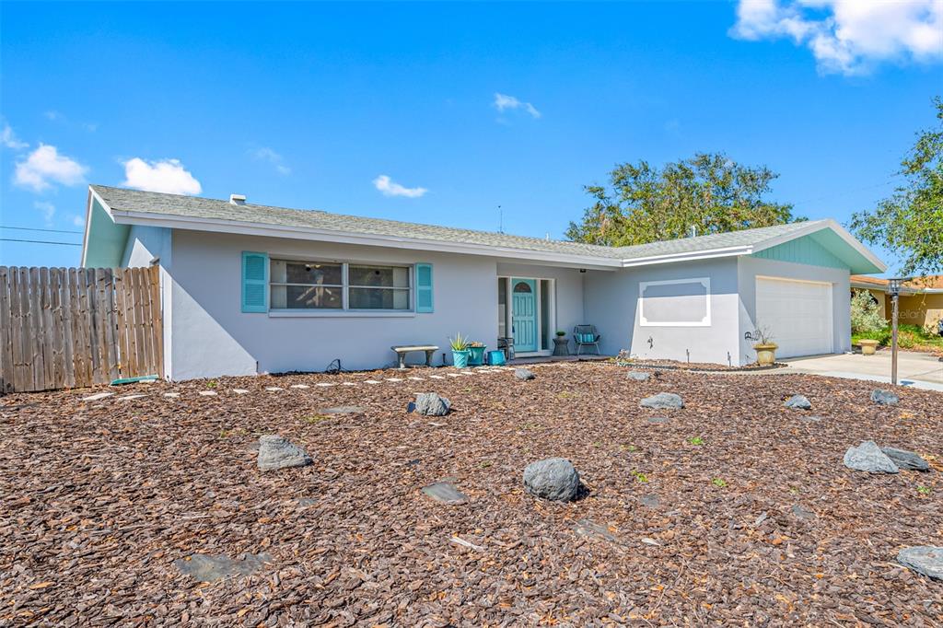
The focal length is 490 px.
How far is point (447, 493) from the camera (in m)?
3.287
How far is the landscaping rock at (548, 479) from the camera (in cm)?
327.7
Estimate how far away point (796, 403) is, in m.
6.287
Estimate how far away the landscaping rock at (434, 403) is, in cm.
558.6
